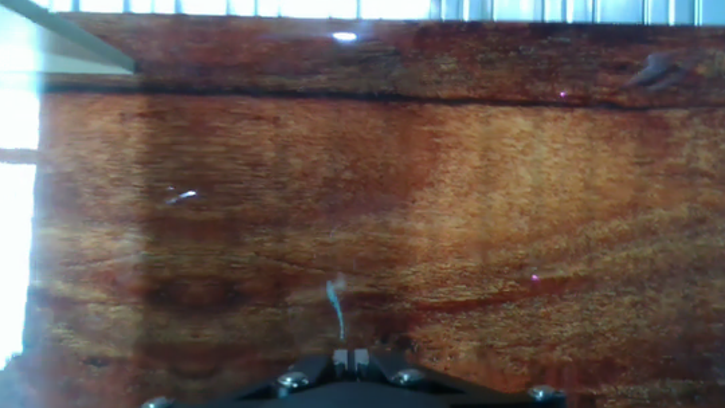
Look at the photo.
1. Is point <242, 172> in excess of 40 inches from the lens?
Nope
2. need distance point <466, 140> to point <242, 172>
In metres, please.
roughly 0.175 metres
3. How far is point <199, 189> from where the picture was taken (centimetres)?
It's 46.8 centimetres away.
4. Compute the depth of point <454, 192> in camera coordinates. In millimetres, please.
Its depth is about 469 millimetres.
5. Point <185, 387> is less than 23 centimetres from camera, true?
Nope
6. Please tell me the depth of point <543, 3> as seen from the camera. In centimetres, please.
It's roughly 46.8 centimetres from the lens.
